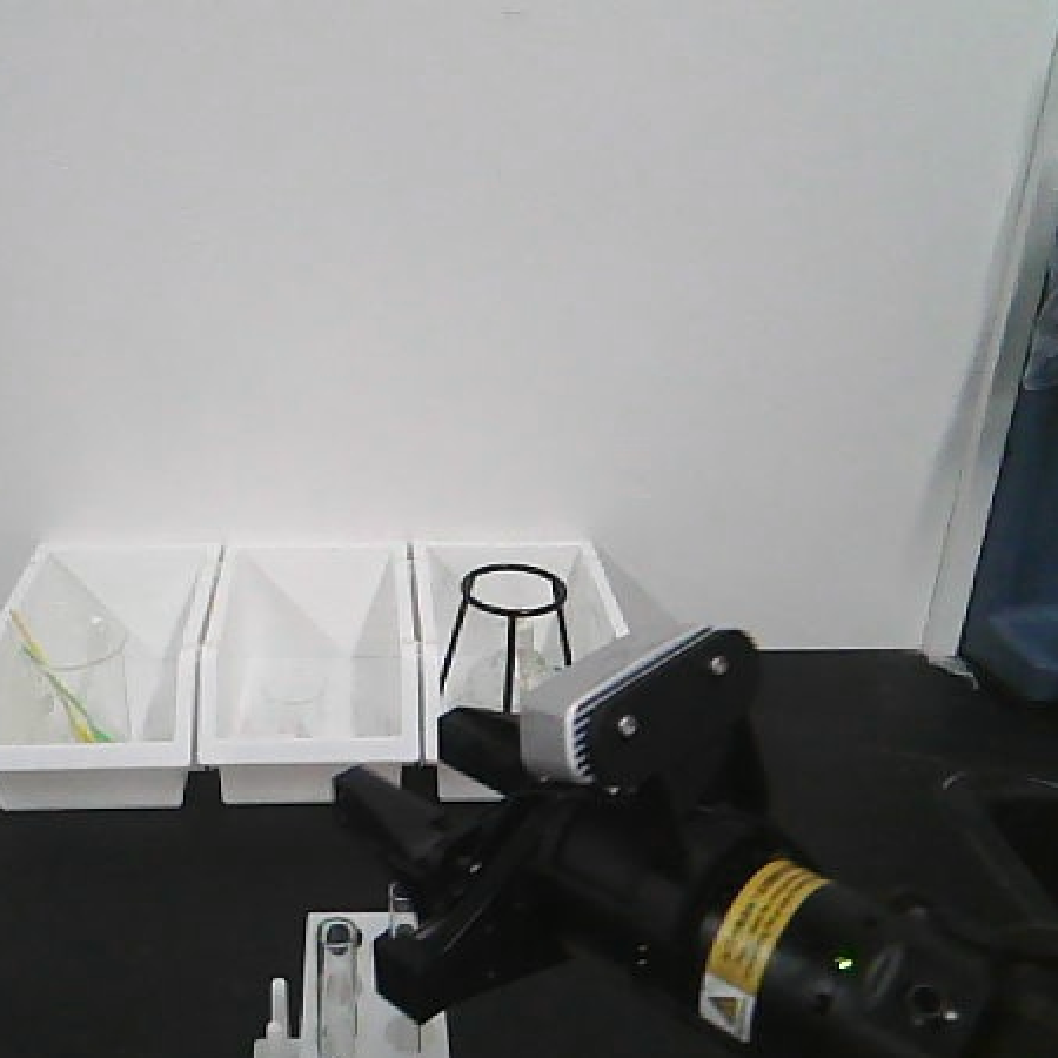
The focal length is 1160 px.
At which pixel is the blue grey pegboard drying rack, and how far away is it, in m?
(1054, 612), 0.995 m
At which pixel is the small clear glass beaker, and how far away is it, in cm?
(292, 718), 92.2 cm
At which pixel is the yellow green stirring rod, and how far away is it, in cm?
(88, 730), 90.1 cm
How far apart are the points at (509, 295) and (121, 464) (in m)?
0.342
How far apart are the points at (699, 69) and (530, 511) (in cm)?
36.1
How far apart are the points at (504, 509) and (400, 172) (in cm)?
28.6
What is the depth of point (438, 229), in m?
0.884
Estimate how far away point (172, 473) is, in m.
0.958
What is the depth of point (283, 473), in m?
0.962
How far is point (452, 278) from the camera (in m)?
0.900
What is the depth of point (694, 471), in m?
0.966
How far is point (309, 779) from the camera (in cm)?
82.9
